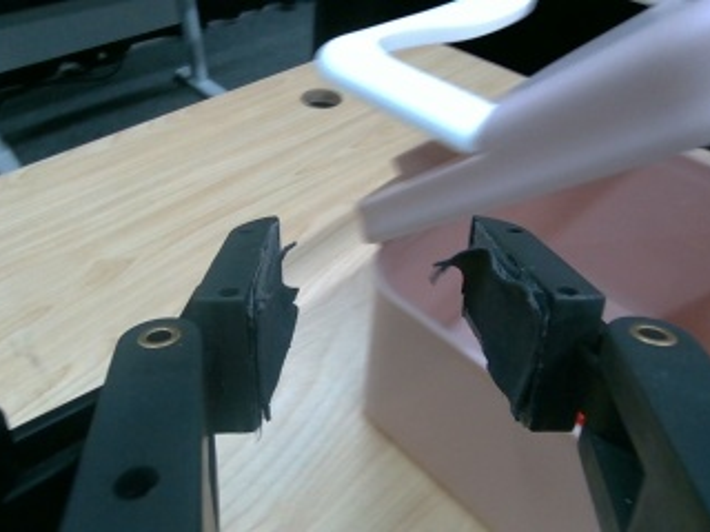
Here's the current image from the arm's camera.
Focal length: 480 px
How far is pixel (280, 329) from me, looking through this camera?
About 0.097 m
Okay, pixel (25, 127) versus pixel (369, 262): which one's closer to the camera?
Pixel (369, 262)
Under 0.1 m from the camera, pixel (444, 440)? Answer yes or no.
No
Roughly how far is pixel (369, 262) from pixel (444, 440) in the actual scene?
About 0.180 m
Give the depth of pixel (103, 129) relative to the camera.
About 1.652 m
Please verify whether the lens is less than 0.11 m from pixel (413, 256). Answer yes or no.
No
